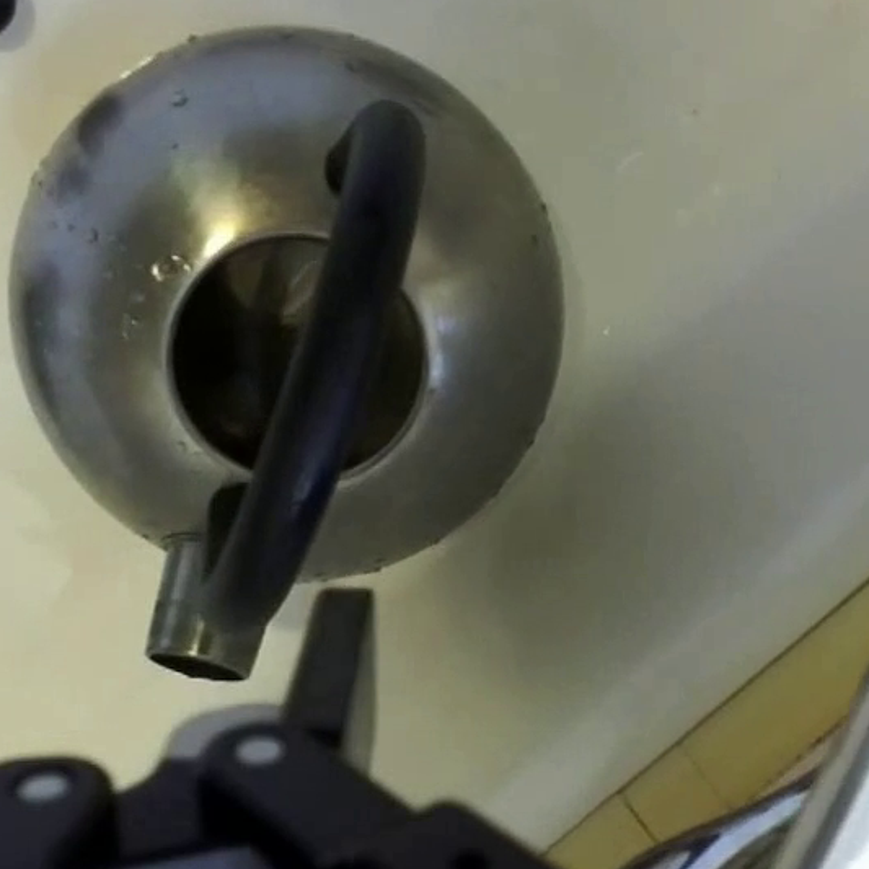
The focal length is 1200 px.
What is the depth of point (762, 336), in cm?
48.8
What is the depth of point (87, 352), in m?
0.362
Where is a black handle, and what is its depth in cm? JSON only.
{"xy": [266, 511], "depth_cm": 25.9}
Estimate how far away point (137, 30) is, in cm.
42.7
